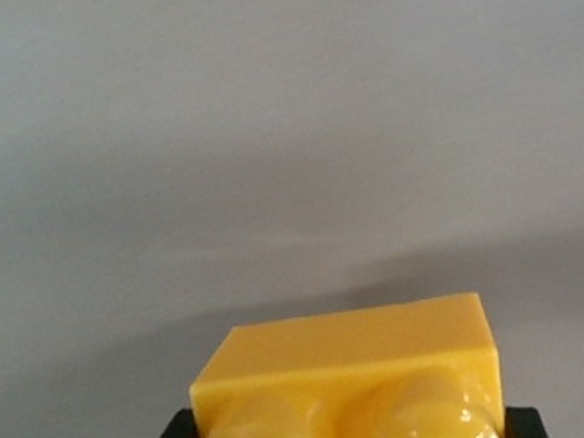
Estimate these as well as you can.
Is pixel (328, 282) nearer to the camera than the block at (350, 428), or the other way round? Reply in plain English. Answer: Looks like the block at (350, 428).
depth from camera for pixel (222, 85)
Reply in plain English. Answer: Close to 21.1 cm.
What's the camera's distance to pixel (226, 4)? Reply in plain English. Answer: 20.5 cm from the camera.
